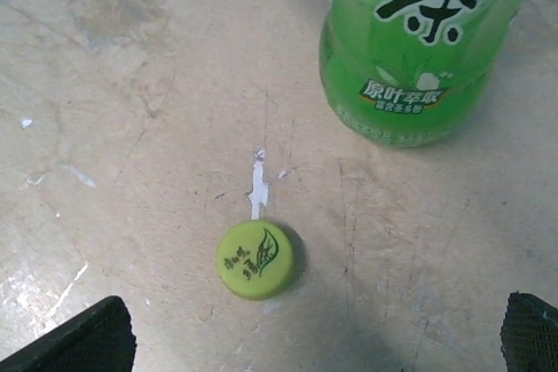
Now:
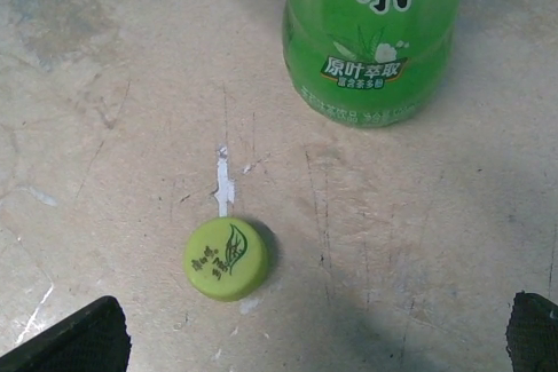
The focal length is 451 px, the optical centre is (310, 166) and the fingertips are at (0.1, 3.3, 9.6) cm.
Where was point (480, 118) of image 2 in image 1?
[510, 152]
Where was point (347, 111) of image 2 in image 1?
[381, 132]
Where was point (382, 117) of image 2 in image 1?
[415, 139]
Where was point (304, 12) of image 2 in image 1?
[349, 35]
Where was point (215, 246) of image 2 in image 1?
[247, 248]
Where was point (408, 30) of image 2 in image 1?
[454, 62]
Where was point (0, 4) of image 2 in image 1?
out of view
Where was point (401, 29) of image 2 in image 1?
[447, 60]
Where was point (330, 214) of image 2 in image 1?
[357, 228]
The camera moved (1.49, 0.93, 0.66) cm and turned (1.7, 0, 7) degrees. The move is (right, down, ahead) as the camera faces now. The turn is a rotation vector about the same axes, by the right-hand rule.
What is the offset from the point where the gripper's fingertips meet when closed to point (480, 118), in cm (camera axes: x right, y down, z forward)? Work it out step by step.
In image 1: (510, 152)
Lens distortion: small
Corrected for the turn = (510, 152) rotated by (-1.7, 0, -7) degrees = (507, 141)
Parallax in x = 507 - 480 = 27 px
Pixels from centre = 507 - 310 = 197 px
Depth = (focal length × move right - pixels from centre × move ahead) / parallax = (451 × 1.49 - 197 × 0.66) / 27 = (671.99 - 130.02) / 27 = 541.97 / 27 = 20.1 cm
Right of the camera = (x - centre x) × depth / focal length = (480 - 310) × 20.1 / 451 = 7.6 cm
Down from the camera = (y - centre y) × depth / focal length = (118 - 166) × 20.1 / 451 = -2.1 cm
Offset = (right, down, depth) - fingertips = (7.6, -2.1, 20.1) - (0.1, 3.3, 9.6) = (7.5, -5.4, 10.5) cm
Between the fingers? no
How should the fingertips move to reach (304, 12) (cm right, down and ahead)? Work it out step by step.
In image 1: (349, 35)
Lens distortion: small
Corrected for the turn = (349, 35) rotated by (-1.7, 0, -7) degrees = (333, 46)
Parallax in y = 46 - 12 = 34 px
Pixels from centre = 46 - 166 = -120 px
Depth = (focal length × move down - pixels from centre × move ahead) / parallax = (451 × 0.93 - (-120) × 0.66) / 34 = (419.43 - (-79.2)) / 34 = 498.63 / 34 = 14.7 cm
Right of the camera = (x - centre x) × depth / focal length = (304 - 310) × 14.7 / 451 = -0.2 cm
Down from the camera = (y - centre y) × depth / focal length = (12 - 166) × 14.7 / 451 = -5.0 cm
Offset = (right, down, depth) - fingertips = (-0.2, -5.0, 14.7) - (0.1, 3.3, 9.6) = (-0.3, -8.3, 5.1) cm
Between the fingers? no
